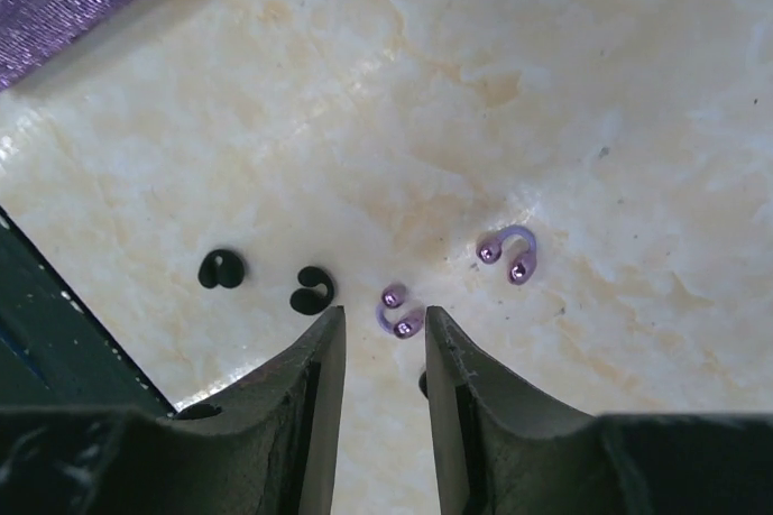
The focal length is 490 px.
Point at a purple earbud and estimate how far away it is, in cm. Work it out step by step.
Position in the image: (410, 324)
Edge pixels: (381, 292), (415, 333)
Size in pixels = √((415 − 381)² + (333 − 292)²) = 53 px
Actual size ≈ 2.9 cm
Distance from the camera = focal length × actual size / size in pixels = 490 × 2.9 / 53 = 26.8 cm
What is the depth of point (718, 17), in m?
0.203
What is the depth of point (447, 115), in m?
0.233
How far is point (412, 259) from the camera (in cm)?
26.0
